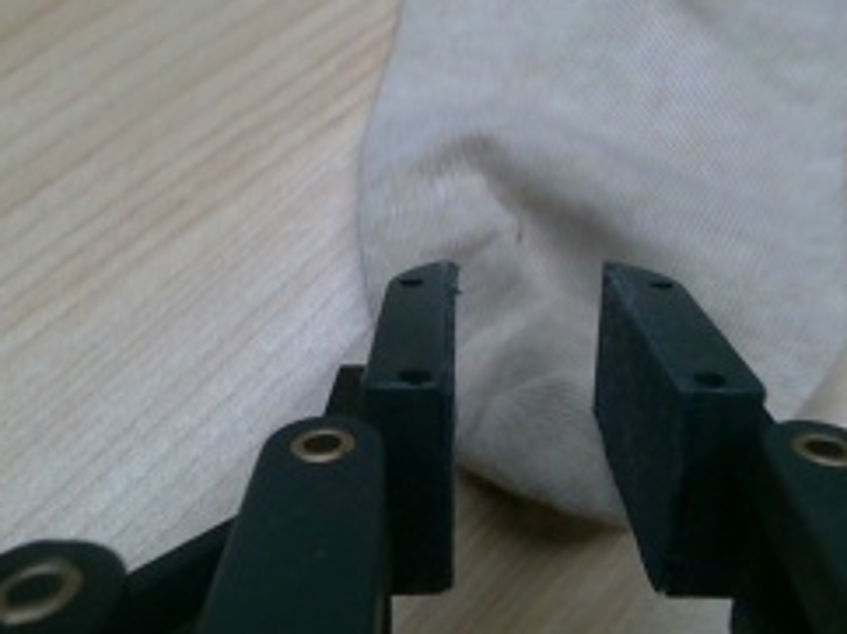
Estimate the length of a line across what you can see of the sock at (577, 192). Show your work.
True size: about 8.4 cm
Opposite edges: (362, 192), (845, 192)
Size in pixels = 845 - 362 = 483 px
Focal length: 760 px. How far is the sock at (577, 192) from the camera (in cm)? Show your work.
Distance = focal length * true size / size in pixels = 760 * 8.4 / 483 = 13.2 cm
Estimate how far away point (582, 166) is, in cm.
12.0
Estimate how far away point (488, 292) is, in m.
0.110
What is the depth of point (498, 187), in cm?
12.0
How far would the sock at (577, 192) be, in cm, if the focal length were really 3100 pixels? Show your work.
Distance = focal length * true size / size in pixels = 3100 * 8.4 / 483 = 53.9 cm
